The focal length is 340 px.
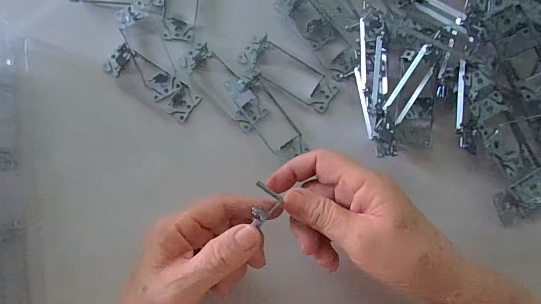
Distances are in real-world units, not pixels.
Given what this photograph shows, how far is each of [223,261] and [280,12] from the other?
26.0 centimetres

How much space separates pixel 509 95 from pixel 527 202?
10.2cm

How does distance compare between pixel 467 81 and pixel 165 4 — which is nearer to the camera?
pixel 467 81

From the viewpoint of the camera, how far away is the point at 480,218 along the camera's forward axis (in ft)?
1.07

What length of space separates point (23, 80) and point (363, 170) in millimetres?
341

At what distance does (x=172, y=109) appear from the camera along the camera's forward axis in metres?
0.35

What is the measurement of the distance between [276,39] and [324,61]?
55 millimetres

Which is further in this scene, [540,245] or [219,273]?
[540,245]

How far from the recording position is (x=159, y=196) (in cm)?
35.1

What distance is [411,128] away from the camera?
13.06 inches

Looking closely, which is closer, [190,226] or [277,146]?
[190,226]

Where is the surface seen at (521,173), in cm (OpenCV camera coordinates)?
(23.4, 2.0, 32.2)

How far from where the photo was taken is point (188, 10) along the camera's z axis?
36.2cm

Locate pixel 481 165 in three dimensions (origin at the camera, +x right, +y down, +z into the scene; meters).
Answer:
(0.199, 0.013, 0.325)

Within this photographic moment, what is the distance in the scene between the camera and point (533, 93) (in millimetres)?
323

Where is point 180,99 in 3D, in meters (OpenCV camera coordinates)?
(-0.091, -0.053, 0.349)

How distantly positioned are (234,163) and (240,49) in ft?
0.39

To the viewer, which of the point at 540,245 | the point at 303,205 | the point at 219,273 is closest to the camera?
the point at 219,273

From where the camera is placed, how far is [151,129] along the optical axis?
351mm

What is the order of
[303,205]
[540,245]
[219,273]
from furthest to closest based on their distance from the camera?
[540,245] > [303,205] > [219,273]

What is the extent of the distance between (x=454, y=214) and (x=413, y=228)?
0.409 feet

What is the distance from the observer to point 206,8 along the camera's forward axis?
1.194 feet

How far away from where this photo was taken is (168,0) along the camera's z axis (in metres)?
0.36
